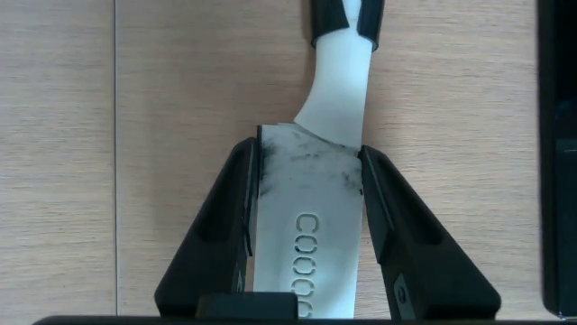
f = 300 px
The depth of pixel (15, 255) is 12 cm.
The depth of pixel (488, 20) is 15 cm.
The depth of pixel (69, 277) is 12 cm.
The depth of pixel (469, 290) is 7 cm.
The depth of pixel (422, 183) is 14 cm.
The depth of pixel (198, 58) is 13 cm.
